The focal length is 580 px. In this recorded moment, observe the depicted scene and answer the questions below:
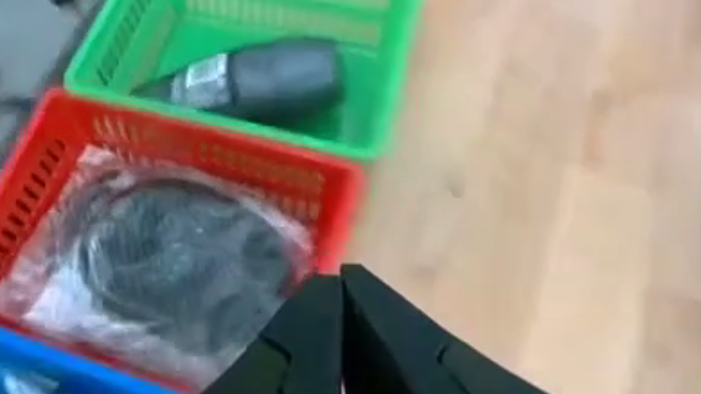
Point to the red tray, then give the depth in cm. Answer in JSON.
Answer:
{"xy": [51, 177], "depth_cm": 25.5}

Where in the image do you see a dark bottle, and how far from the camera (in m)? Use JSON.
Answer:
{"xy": [259, 81], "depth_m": 0.276}

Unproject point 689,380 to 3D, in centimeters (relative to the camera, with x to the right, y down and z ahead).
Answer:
(14.7, 8.0, 27.5)

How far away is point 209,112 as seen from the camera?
10.97 inches

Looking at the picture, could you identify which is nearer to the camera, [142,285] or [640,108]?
[142,285]

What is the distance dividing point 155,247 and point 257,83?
94 mm

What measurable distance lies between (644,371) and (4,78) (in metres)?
1.33

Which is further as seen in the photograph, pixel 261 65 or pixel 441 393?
pixel 261 65

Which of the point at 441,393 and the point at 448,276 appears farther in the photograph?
the point at 448,276

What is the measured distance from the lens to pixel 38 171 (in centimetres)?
24.8

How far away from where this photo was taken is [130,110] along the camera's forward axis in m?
0.25

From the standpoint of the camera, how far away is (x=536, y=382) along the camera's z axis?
0.27m

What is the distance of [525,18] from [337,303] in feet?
1.01

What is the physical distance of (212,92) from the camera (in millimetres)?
276

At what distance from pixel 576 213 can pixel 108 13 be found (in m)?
0.25

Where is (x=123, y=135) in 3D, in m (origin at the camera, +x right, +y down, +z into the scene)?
(-0.108, -0.029, 0.265)

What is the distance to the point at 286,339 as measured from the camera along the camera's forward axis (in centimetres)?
7.5

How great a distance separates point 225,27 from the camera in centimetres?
33.1

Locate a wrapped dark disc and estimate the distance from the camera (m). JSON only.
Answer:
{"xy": [171, 238], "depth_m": 0.235}

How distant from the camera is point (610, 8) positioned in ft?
1.17
